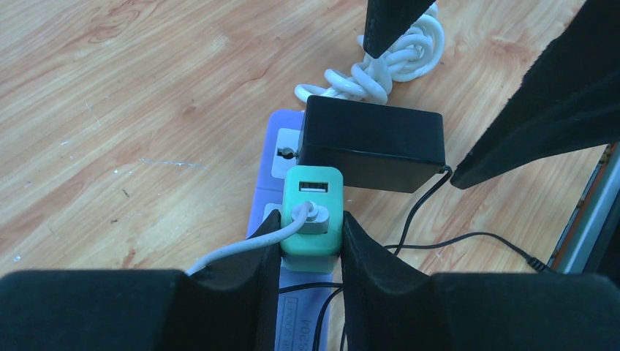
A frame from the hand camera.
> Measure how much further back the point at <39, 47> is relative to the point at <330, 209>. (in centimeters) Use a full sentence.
Along the optical axis, the point at <39, 47> is offset behind the point at <330, 209> by 10.1 centimeters.
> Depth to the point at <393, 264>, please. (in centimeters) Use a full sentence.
Looking through the camera, the point at <393, 264> is about 8.6 centimeters away.
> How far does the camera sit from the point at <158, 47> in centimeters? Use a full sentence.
From where the picture was taken, the point at <158, 47> is about 24.4 centimeters away.
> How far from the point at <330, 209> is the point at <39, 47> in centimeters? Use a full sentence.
From the point at <39, 47> to the point at <330, 209> it is 25.8 centimeters.
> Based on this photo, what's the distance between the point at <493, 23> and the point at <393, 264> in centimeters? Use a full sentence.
The Euclidean distance from the point at <493, 23> to the point at <393, 264> measures 32.2 centimeters.
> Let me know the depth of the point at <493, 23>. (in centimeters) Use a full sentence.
The scene depth at the point at <493, 23> is 30.7 centimeters.
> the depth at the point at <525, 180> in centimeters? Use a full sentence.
The point at <525, 180> lies at roughly 24.2 centimeters from the camera.
